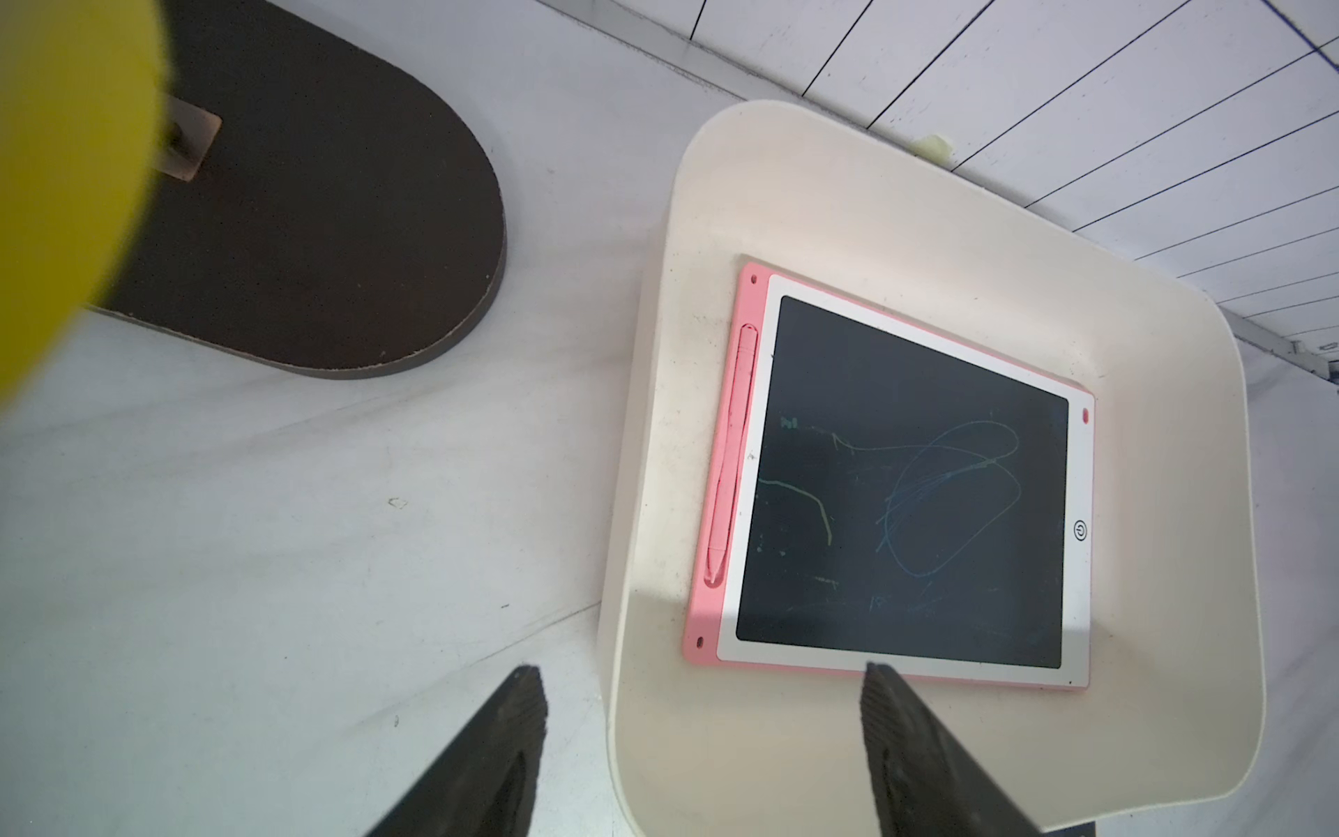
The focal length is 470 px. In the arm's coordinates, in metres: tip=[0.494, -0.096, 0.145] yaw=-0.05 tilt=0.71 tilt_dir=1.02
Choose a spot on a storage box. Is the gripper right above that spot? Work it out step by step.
Storage box: pixel (798, 182)
Going straight down, the gripper lands at: (582, 579)
Error right in the picture ≈ 0.086 m
Error up in the picture ≈ 0.167 m
Picture right, in the arm's axes = (cos(yaw), sin(yaw)) = (cos(-0.05), sin(-0.05)) = (0.999, -0.050)
Picture up, in the arm's axes = (-sin(yaw), cos(yaw)) = (0.050, 0.999)
Move = error right × picture right + error up × picture up = 0.086 × (0.999, -0.050) + 0.167 × (0.050, 0.999) = (0.094, 0.163) m
Goal = tip + move = (0.494, -0.096) + (0.094, 0.163) = (0.588, 0.067) m
Distance to move = √(0.094² + 0.163²) = 0.188 m
Lined up (within 0.02 m)? 0.188 ≥ 0.02, so no
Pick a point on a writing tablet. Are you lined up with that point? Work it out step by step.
Writing tablet: pixel (906, 492)
Going straight down, the gripper lands at: (582, 579)
Error right in the picture ≈ 0.170 m
Error up in the picture ≈ 0.036 m
Picture right, in the arm's axes = (cos(yaw), sin(yaw)) = (cos(-0.05), sin(-0.05)) = (0.999, -0.050)
Picture up, in the arm's axes = (-sin(yaw), cos(yaw)) = (0.050, 0.999)
Move = error right × picture right + error up × picture up = 0.170 × (0.999, -0.050) + 0.036 × (0.050, 0.999) = (0.172, 0.027) m
Goal = tip + move = (0.494, -0.096) + (0.172, 0.027) = (0.666, -0.069) m
Distance to move = √(0.172² + 0.027²) = 0.174 m
Lined up (within 0.02 m)? 0.174 ≥ 0.02, so no
